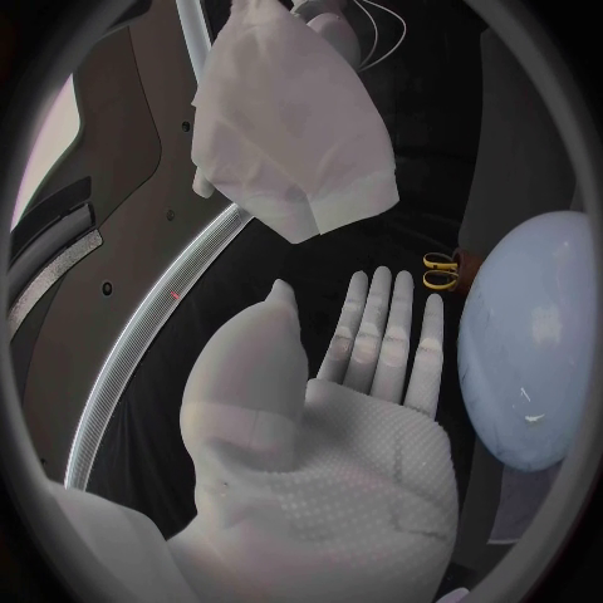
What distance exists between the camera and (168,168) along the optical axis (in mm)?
811

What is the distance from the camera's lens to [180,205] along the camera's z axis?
0.950 meters

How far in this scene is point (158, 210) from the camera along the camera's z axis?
2.759ft

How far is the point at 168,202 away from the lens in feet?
2.893

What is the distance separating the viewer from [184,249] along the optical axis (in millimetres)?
1051

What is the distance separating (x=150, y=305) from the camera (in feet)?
2.893

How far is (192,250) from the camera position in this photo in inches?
42.57

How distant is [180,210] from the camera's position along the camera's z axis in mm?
961

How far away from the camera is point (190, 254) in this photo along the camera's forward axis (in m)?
1.070
